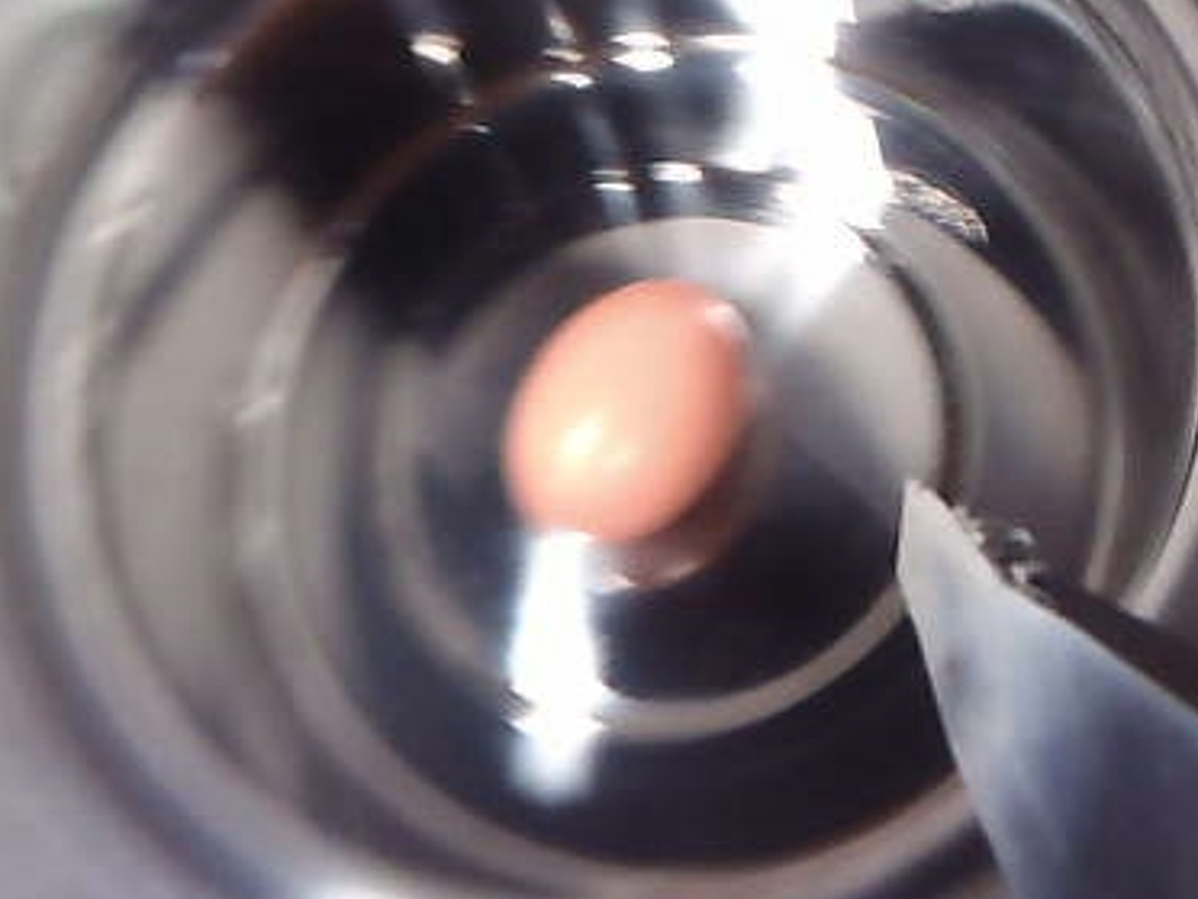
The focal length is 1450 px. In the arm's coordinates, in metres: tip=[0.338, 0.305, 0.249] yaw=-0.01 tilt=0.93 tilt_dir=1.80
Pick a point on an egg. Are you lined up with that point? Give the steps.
Egg: pixel (623, 414)
Spot straight below the gripper: (715, 883)
Gap right in the picture ≈ 0.000 m
Gap up in the picture ≈ 0.075 m
Picture right, in the arm's axes = (cos(yaw), sin(yaw)) = (cos(-0.01), sin(-0.01)) = (1.000, -0.010)
Picture up, in the arm's axes = (-sin(yaw), cos(yaw)) = (0.010, 1.000)
Move = gap right · picture right + gap up · picture up = 0.000 · (1.000, -0.010) + 0.075 · (0.010, 1.000) = (0.001, 0.075) m
Target = tip + move = (0.338, 0.305) + (0.001, 0.075) = (0.339, 0.380) m
Length of the move = √(0.001² + 0.075²) = 0.075 m
Lined up (within 0.02 m)? 0.075 ≥ 0.02, so no
